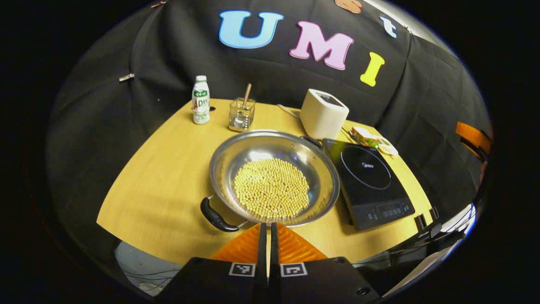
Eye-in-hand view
Work out how far the steel pot near [274, 177] is from the black induction cooktop near [371, 182].
A: 18.2 inches B: 10.7 inches

B

camera to pixel [215, 98] distance pls
A: 11.2 inches B: 6.7 inches C: 31.8 inches D: 18.9 inches

C

Quick one: depth of the black induction cooktop near [371, 182]?
A: 2.7 inches B: 7.9 inches C: 4.6 inches D: 13.5 inches

D

